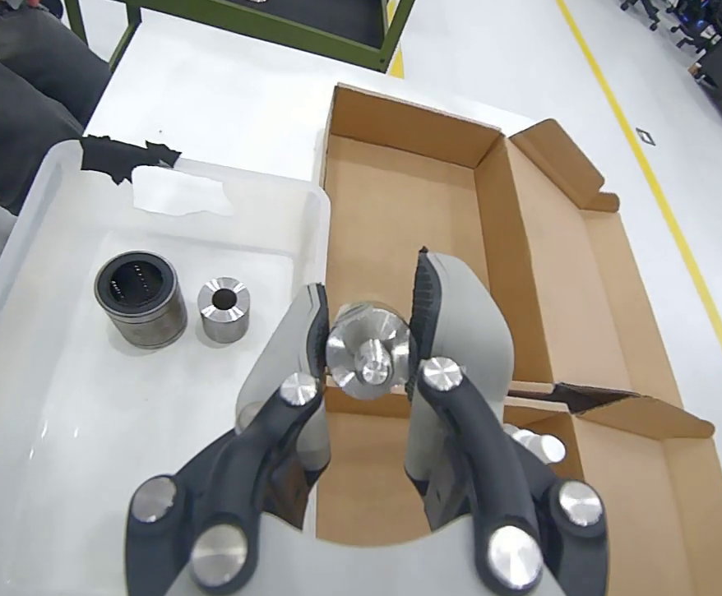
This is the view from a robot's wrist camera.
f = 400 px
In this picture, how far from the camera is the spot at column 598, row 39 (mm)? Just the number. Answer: 2465
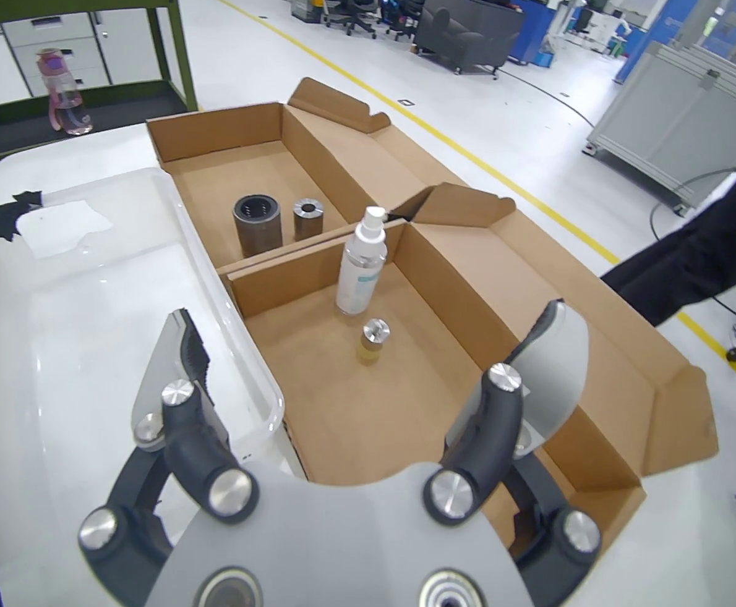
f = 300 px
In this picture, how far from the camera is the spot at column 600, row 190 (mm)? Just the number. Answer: 1996
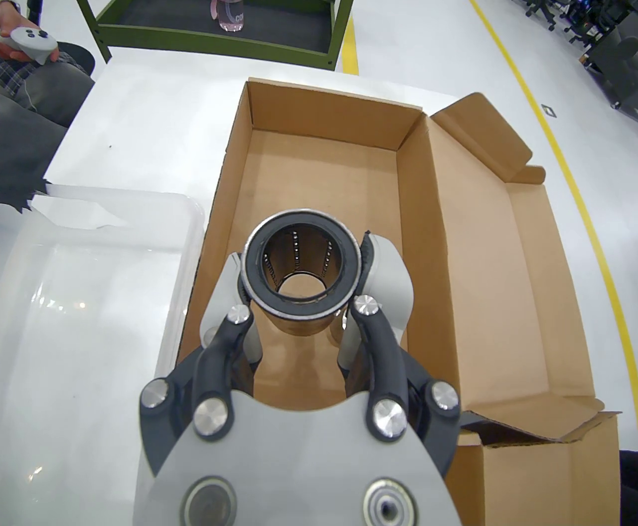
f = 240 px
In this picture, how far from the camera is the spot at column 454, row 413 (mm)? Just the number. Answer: 65
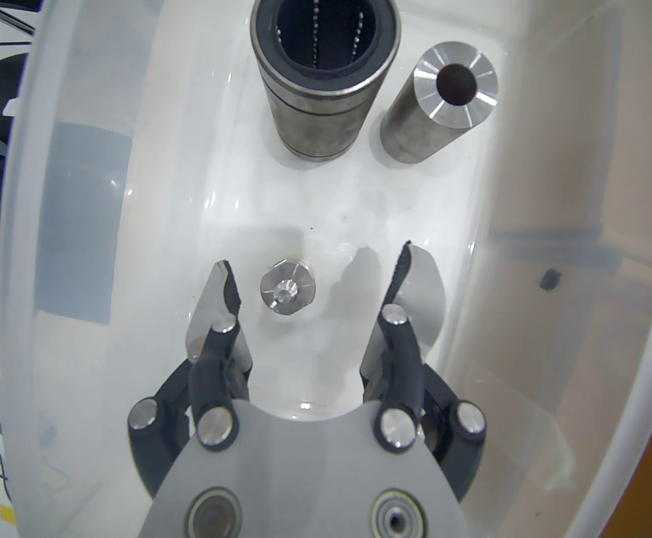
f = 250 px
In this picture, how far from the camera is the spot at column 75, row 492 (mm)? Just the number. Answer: 178
